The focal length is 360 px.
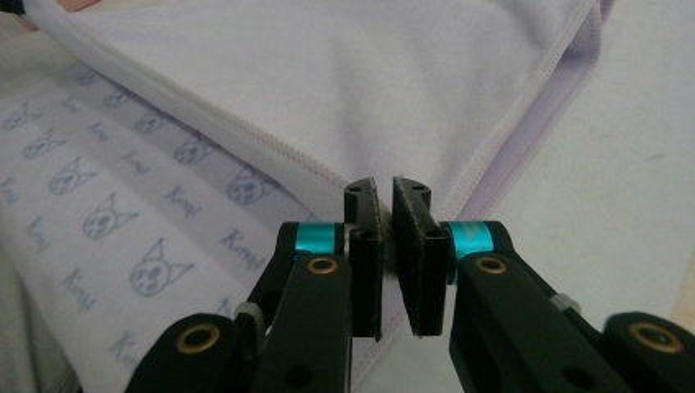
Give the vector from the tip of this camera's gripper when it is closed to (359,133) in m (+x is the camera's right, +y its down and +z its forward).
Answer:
(-0.003, -0.038, 0.064)

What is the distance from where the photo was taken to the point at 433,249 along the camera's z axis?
7.7cm

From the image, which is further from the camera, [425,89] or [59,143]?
[59,143]

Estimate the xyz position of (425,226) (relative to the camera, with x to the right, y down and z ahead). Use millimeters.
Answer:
(18, 7, 80)

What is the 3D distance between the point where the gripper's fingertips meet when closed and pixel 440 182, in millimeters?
42

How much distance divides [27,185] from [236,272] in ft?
0.52

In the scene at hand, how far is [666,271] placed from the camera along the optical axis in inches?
5.33

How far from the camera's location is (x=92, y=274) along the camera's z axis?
0.17 m

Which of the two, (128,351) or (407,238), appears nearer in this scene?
(407,238)

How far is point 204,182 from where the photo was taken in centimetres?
19.5

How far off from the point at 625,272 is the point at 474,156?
2.87 inches

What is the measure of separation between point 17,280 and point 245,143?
13.8 cm

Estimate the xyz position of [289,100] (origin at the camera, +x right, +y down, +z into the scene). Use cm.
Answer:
(-3.2, -5.3, 19.9)

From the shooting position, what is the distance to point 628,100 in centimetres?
19.1

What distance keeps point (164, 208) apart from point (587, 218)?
8.00 inches

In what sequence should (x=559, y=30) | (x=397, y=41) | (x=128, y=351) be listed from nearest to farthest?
(x=128, y=351), (x=559, y=30), (x=397, y=41)

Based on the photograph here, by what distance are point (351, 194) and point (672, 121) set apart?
184 mm

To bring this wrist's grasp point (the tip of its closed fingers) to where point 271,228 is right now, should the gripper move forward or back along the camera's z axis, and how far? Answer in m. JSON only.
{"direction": "forward", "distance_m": 0.058}

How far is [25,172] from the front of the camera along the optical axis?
22.0 cm

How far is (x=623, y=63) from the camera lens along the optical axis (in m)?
0.21

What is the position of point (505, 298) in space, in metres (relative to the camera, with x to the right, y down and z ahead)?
(0.027, 0.018, 0.060)

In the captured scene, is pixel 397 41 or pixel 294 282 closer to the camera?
pixel 294 282

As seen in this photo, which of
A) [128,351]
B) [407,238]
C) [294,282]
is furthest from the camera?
[128,351]

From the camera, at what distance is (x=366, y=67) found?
0.21 metres

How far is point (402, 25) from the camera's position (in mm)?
232

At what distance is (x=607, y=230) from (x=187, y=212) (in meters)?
0.20

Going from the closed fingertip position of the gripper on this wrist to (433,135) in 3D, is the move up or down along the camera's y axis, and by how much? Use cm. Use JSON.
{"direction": "up", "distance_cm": 3.6}
